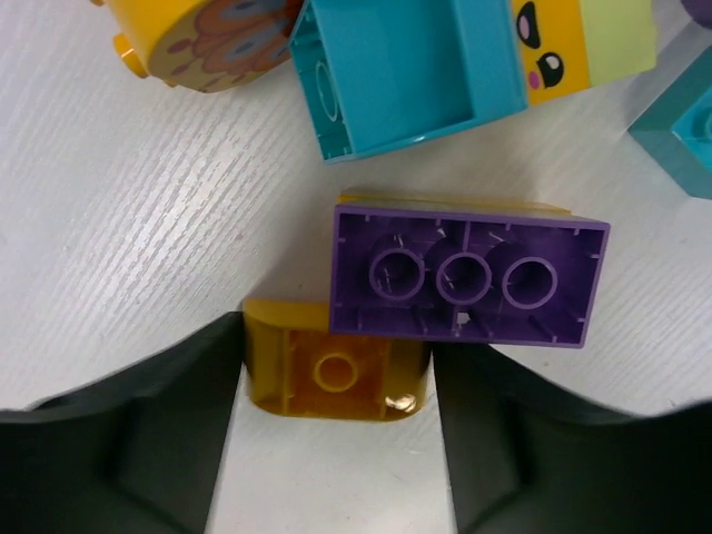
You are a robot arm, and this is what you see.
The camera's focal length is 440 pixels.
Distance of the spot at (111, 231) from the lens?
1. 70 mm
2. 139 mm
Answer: 2
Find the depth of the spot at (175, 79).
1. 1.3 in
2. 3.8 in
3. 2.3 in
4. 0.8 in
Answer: 2
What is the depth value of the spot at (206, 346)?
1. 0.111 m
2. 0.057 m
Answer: 1
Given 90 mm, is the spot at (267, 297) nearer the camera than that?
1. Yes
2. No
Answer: 2
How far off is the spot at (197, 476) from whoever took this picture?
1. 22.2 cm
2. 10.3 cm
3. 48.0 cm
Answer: 2
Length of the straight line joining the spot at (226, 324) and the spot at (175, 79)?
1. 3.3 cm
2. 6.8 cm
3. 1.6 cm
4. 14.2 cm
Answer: 2
